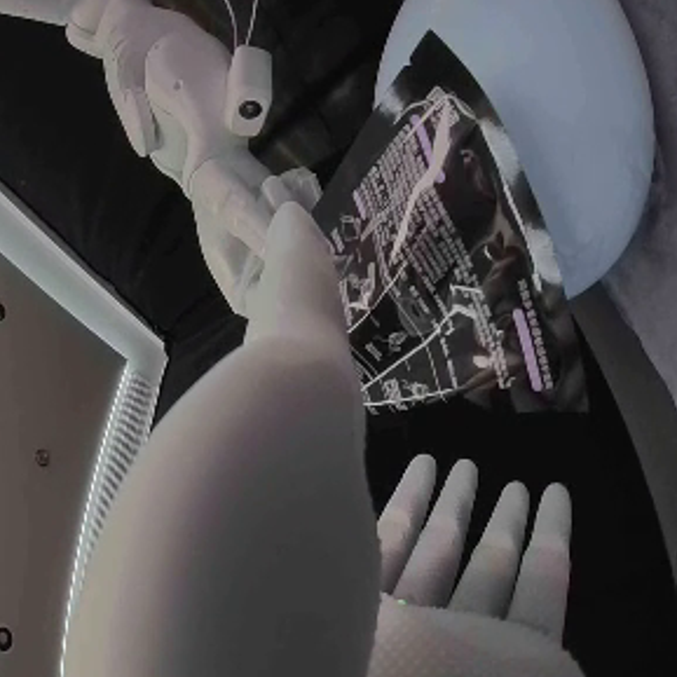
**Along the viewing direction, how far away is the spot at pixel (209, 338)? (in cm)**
130.9 cm

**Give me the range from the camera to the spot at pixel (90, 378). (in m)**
1.120 m

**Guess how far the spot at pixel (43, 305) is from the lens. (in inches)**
40.3 in

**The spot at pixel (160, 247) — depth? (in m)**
1.226 m

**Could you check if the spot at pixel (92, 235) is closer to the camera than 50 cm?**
no

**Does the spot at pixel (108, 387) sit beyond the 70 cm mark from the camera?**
yes

